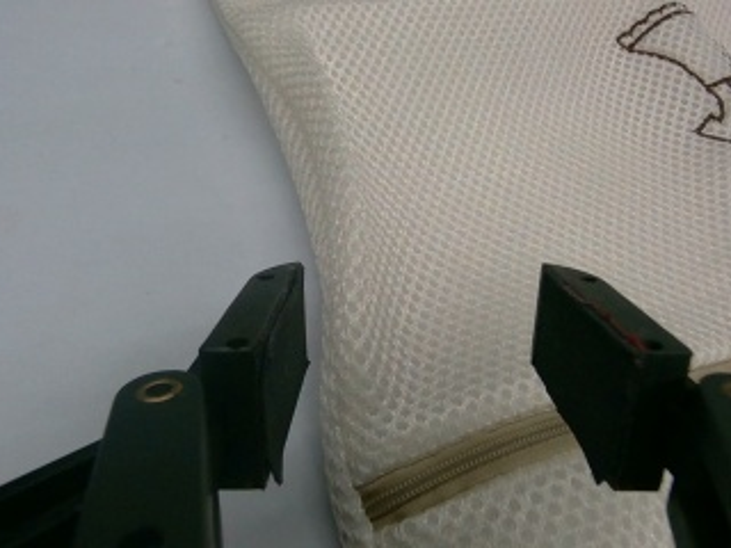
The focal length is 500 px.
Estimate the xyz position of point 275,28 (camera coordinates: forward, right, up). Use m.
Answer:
(0.206, -0.037, 0.102)

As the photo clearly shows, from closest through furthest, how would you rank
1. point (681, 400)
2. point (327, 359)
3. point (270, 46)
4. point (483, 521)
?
point (681, 400), point (483, 521), point (327, 359), point (270, 46)

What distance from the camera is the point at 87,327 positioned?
0.481ft

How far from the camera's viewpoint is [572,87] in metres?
0.214

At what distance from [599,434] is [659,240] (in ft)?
0.436

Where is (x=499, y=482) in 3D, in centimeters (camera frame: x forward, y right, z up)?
(11.0, 3.0, -4.7)

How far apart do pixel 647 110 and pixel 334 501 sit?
0.200 meters

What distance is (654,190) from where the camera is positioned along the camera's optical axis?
0.639ft

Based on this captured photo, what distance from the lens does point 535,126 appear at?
203mm

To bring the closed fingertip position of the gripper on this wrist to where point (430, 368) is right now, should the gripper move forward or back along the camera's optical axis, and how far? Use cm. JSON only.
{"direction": "forward", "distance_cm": 3.4}

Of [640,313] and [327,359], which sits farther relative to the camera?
[327,359]

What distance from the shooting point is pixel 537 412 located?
0.128 m

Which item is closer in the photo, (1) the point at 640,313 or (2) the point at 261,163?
(1) the point at 640,313

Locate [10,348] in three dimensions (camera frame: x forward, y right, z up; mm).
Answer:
(142, -101, -21)

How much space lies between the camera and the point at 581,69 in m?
0.217

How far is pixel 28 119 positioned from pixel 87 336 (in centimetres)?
9.5

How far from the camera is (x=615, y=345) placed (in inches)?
2.93

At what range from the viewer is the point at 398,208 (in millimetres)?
177

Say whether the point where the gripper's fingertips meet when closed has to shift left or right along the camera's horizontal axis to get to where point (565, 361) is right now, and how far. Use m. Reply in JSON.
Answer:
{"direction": "right", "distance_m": 0.024}

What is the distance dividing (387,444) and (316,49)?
15.8 cm

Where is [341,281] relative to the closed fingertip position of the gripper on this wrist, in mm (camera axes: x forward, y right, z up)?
(37, -19, 5)

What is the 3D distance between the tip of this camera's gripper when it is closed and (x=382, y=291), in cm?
4.5

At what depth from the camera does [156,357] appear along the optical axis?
0.144 metres

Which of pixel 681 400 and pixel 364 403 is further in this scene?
pixel 364 403

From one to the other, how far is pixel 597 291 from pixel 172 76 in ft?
0.604

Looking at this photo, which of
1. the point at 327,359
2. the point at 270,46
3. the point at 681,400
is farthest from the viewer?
the point at 270,46

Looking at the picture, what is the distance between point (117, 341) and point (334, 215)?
76 mm
